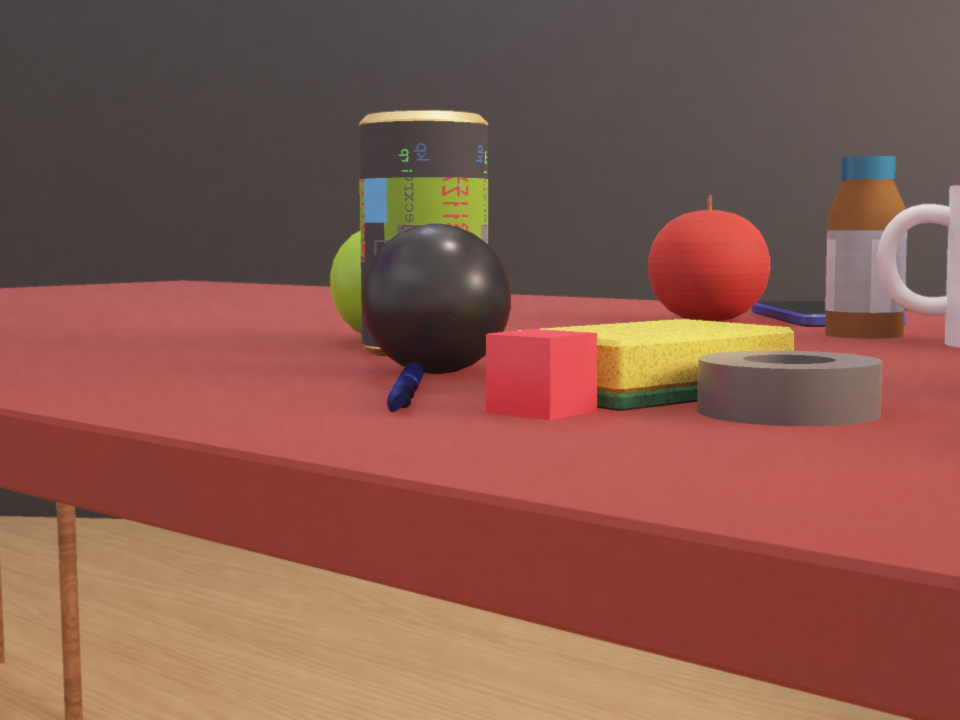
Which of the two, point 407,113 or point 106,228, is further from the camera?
point 106,228

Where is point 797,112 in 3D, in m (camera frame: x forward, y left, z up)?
(3.277, -0.800, 0.624)

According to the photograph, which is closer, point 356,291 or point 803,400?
point 803,400

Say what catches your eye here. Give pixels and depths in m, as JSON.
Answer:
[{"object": "mug", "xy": [894, 278], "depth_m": 0.716}]

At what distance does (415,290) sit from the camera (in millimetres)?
546

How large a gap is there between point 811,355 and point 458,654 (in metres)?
2.07

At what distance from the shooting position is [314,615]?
270.0 cm

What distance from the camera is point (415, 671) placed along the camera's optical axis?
92.89 inches

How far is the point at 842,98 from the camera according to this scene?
326.0 centimetres

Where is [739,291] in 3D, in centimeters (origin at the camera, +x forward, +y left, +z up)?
(84.9, -16.9, 4.5)

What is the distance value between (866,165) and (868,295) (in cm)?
7.5

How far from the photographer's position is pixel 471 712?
2.16 meters

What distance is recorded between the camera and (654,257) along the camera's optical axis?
2.855 ft

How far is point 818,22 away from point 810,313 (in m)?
2.62

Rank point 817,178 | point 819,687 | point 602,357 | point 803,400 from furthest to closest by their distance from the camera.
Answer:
1. point 817,178
2. point 602,357
3. point 803,400
4. point 819,687

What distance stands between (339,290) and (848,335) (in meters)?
0.29

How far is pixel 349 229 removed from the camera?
3439mm

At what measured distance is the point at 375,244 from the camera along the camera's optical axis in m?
0.65
